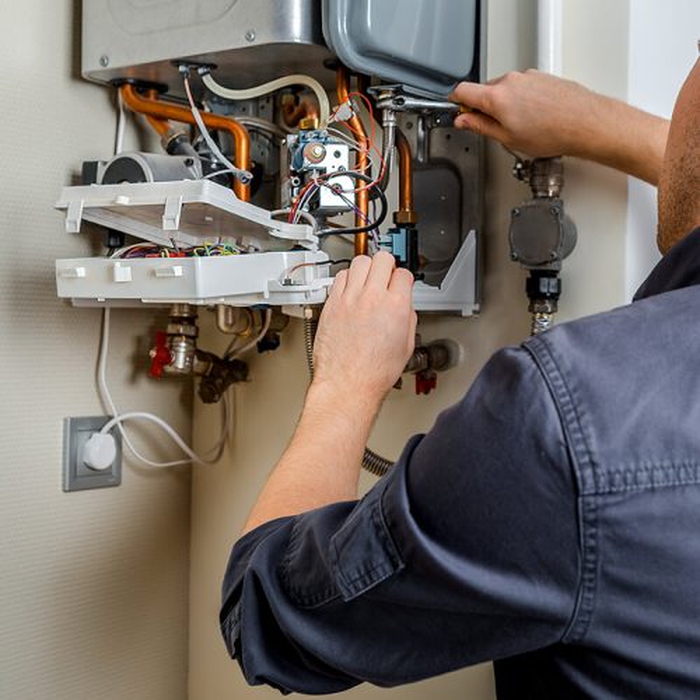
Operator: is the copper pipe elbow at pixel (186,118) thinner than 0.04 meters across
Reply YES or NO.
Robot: YES
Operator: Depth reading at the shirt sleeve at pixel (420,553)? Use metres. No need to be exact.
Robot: about 1.1 meters
